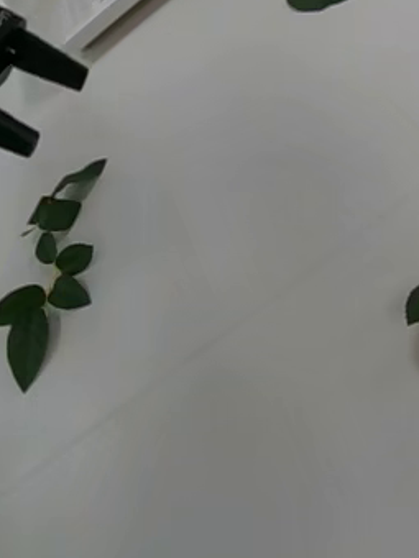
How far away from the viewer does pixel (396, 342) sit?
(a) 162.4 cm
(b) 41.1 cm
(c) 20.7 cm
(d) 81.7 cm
(b) 41.1 cm

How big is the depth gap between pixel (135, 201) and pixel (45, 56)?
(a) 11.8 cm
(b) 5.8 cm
(a) 11.8 cm

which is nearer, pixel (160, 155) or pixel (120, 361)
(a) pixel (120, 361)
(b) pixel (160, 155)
(a) pixel (120, 361)

